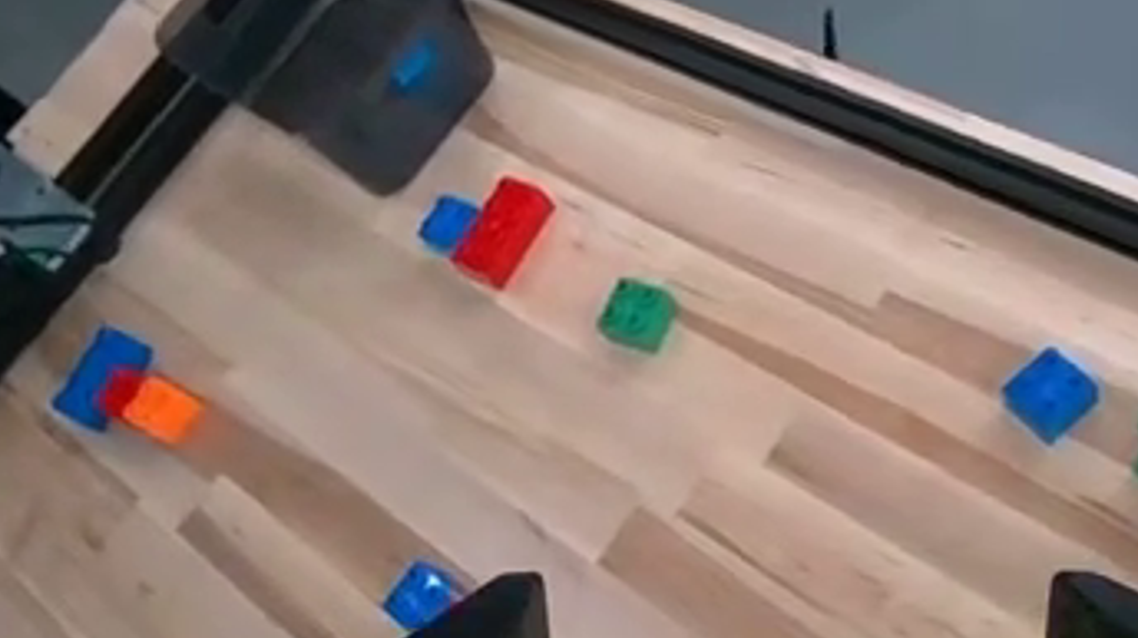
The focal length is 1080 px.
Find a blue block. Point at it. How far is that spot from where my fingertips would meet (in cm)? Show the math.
Where the fingertips would meet: pixel (814, 617), depth ≈ 10.9 cm
Blue block: pixel (1053, 395), depth ≈ 50.1 cm
Ahead = object depth − fingertip depth = 50.1 − 10.9 = 39.2 cm
Right of the fingertips ≈ 14.9 cm
Down from the fingertips ≈ -3.7 cm
Total distance = √(ahead² + right² + down²) = √(39.2² + 14.9² + (-3.7)²) = 42.1 cm
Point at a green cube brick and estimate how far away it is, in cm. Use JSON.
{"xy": [640, 312], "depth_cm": 58.9}
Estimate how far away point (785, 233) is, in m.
0.60
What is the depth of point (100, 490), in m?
0.68
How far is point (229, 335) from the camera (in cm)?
70.0
